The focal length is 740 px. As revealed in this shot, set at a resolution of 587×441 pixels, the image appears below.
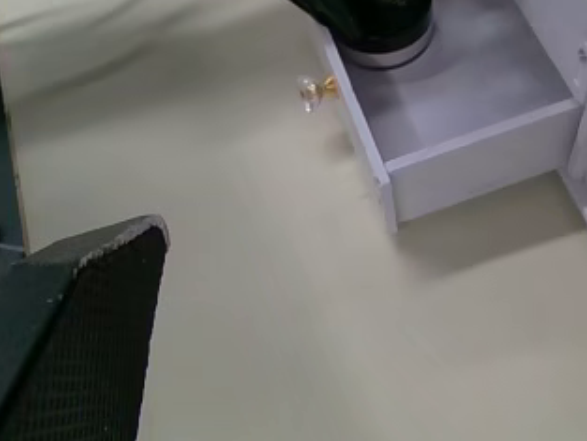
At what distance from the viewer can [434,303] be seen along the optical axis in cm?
33.3

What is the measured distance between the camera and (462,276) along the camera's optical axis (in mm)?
336

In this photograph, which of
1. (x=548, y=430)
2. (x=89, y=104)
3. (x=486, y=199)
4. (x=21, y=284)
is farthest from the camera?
(x=89, y=104)

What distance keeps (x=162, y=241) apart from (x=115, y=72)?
0.340 meters

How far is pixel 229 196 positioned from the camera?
1.231ft

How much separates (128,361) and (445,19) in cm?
33.6

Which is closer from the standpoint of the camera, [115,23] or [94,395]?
[94,395]

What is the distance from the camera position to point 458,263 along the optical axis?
339 mm

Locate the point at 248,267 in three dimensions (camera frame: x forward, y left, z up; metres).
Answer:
(0.355, 0.021, -0.022)

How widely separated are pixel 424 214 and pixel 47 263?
290 millimetres

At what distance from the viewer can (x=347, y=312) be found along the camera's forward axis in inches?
13.27

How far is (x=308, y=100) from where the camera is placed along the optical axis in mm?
365

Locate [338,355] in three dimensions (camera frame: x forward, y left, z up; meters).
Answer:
(0.329, -0.020, -0.059)

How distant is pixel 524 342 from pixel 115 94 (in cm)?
25.5

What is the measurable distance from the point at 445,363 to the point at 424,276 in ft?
0.135

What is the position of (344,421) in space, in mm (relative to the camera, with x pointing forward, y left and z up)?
(315, -22, -84)

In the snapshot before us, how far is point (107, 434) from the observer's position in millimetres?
81

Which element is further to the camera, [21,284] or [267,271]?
[267,271]

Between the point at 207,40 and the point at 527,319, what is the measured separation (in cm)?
23.7

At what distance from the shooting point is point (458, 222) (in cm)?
35.0

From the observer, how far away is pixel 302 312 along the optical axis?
34.0 centimetres

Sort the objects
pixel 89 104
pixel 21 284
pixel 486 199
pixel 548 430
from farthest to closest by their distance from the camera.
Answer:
pixel 89 104
pixel 486 199
pixel 548 430
pixel 21 284

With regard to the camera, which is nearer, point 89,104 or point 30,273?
point 30,273
